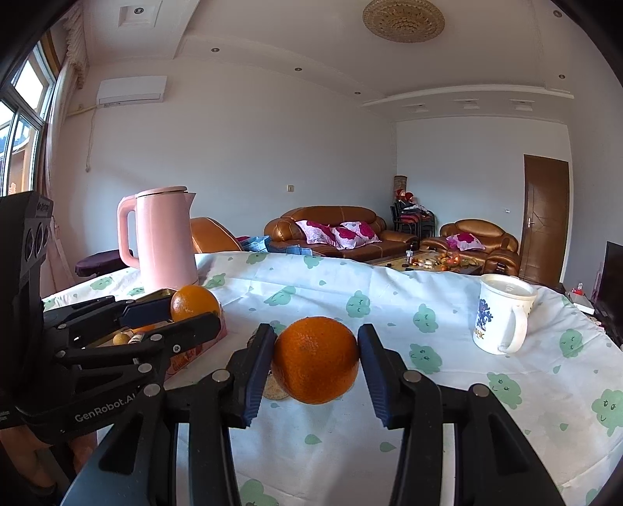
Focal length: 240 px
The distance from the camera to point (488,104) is 2.3 m.
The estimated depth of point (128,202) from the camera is 0.4 m.
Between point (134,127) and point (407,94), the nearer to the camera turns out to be point (134,127).
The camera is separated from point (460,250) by 2.8 m.
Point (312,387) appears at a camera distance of 0.1 m.
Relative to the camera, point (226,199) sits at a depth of 2.5 m.
